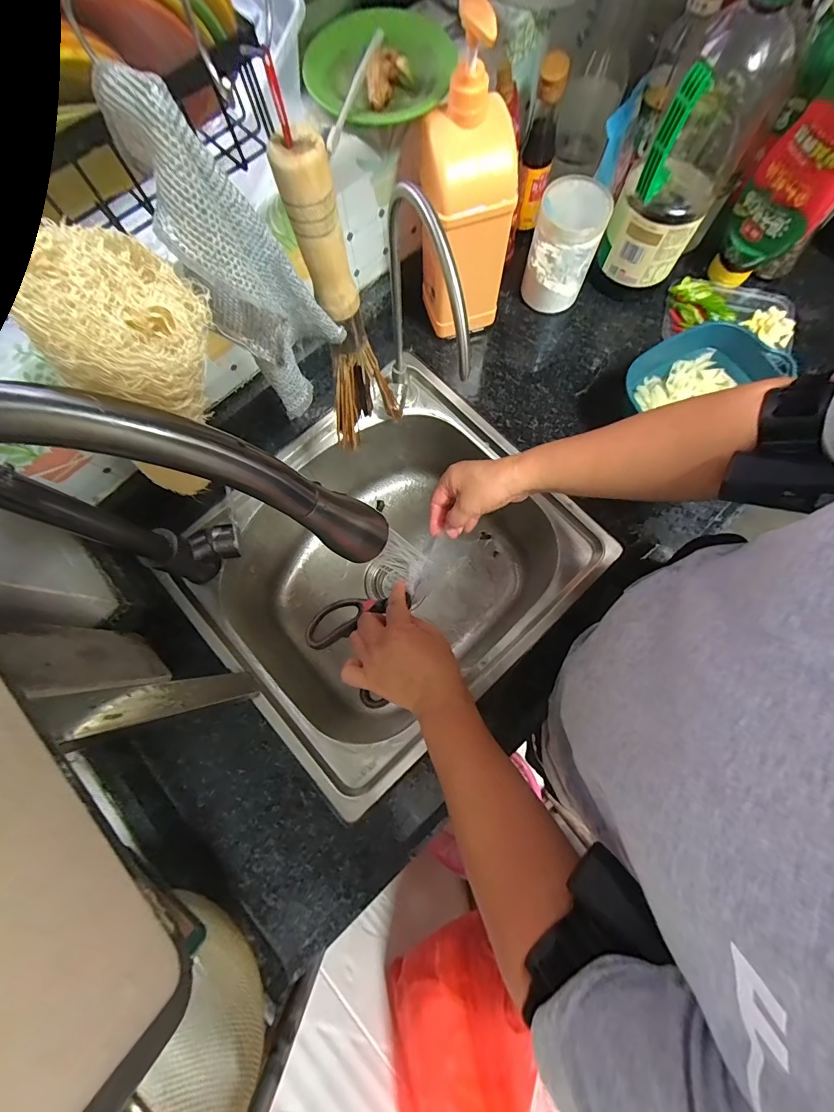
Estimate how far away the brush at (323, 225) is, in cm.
31.2
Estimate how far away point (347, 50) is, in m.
0.387
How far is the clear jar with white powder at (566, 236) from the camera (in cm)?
54.0
